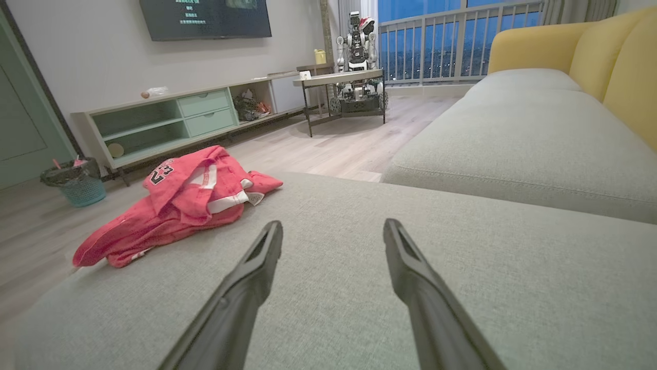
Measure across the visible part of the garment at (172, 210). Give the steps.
Actual size ≈ 11.1 cm
Edge pixels: (155, 168), (183, 238)
Apparent size = √((183 - 155)² + (238 - 168)²) = 75 px
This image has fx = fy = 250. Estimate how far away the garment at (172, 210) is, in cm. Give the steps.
Distance = focal length × actual size / apparent size = 250 × 11.1 / 75 = 37.0 cm
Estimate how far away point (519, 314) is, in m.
0.187
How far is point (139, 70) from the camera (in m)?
1.860
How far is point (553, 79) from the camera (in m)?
1.434
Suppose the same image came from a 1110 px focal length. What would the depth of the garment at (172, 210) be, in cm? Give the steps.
Distance = focal length × actual size / apparent size = 1110 × 11.1 / 75 = 164.3 cm
